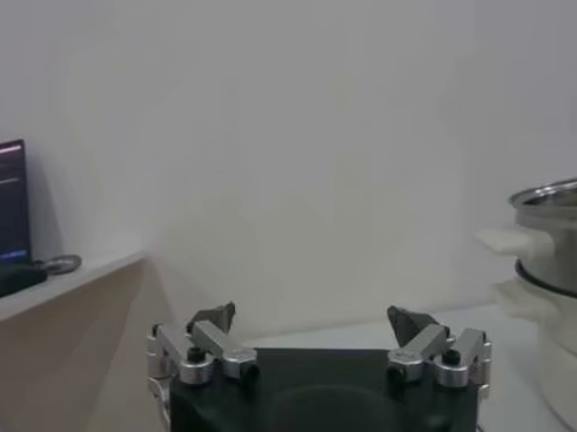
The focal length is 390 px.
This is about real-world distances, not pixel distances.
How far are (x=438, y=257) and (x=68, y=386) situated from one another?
2.635ft

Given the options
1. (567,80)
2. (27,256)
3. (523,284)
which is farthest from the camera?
(27,256)

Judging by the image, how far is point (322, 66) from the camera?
67.2 cm

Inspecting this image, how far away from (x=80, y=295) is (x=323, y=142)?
0.582m

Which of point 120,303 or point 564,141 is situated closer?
point 564,141

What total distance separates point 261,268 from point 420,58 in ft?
1.499

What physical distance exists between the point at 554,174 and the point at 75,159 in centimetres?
87.5

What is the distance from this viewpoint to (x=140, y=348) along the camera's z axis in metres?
0.791

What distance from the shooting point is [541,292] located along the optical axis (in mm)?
330

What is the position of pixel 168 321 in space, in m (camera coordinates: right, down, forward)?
(-0.238, 0.209, 0.770)

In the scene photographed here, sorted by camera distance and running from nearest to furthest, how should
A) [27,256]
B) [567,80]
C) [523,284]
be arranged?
[523,284], [567,80], [27,256]

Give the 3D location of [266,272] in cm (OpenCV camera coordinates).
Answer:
(-4.2, 10.6, 72.2)

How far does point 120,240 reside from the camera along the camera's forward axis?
2.544 ft

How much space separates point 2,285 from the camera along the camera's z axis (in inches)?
20.10

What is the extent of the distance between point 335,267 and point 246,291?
17.6 centimetres

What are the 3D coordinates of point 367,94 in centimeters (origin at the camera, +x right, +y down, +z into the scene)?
(13.4, -20.7, 66.2)

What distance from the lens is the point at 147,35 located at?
2.389ft

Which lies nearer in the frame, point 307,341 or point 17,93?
point 307,341

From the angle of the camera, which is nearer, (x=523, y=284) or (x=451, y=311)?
(x=523, y=284)

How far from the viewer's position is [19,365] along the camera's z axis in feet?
2.763

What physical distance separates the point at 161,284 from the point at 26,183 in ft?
1.108

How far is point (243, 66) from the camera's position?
2.288 feet

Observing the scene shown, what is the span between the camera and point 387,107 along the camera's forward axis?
658 millimetres
